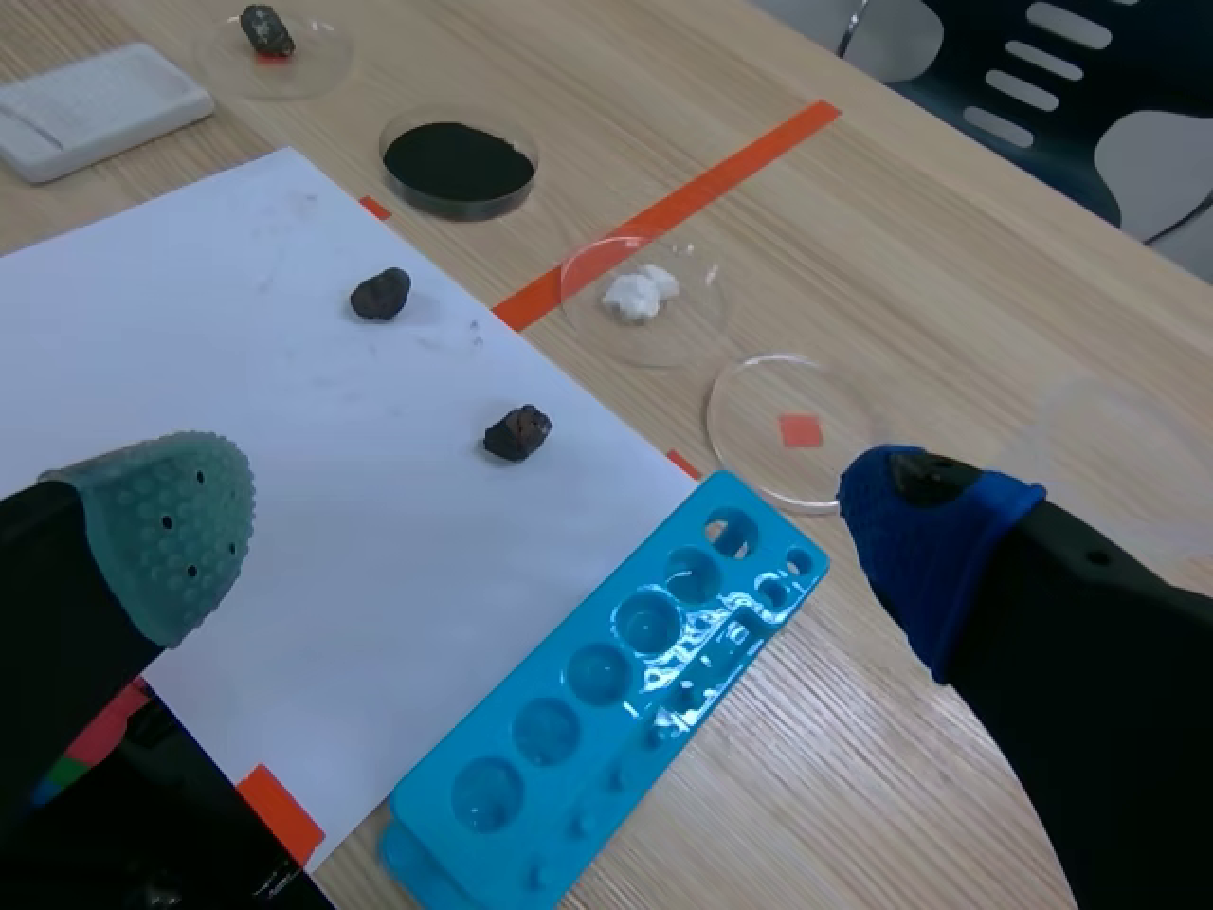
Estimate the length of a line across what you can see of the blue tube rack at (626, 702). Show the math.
Physical size ≈ 5.3 cm
Edges: (533, 651), (668, 767)
Size in pixels = √((668 - 533)² + (767 - 651)²) = 178 px
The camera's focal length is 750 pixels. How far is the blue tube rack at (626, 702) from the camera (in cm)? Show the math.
Depth = focal length × physical size / size in pixels = 750 × 5.3 / 178 = 22.3 cm
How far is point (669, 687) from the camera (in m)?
0.221
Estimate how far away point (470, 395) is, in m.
0.348
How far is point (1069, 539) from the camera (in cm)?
8.0
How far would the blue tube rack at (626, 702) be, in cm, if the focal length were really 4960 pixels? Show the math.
Depth = focal length × physical size / size in pixels = 4960 × 5.3 / 178 = 147.7 cm
